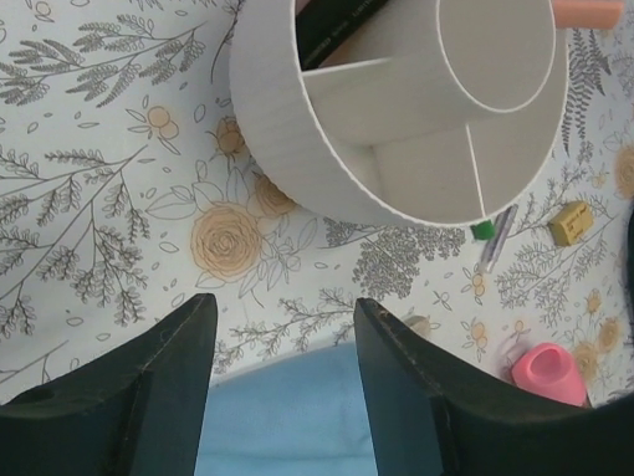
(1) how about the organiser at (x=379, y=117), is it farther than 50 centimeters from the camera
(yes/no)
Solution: no
